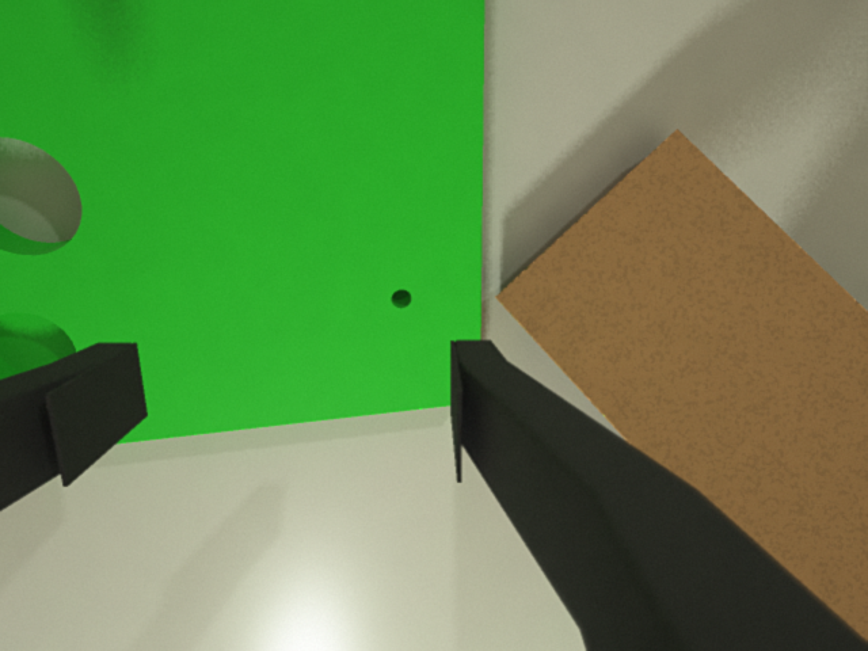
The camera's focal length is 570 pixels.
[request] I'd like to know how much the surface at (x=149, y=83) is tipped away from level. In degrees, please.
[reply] 0°
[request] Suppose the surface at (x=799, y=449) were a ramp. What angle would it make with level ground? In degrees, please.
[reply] 33°
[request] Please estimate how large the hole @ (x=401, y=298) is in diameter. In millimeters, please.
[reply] 7 millimetres
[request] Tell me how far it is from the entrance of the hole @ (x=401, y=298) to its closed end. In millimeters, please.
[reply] 7 millimetres
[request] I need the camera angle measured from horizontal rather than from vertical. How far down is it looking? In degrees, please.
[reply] 63°
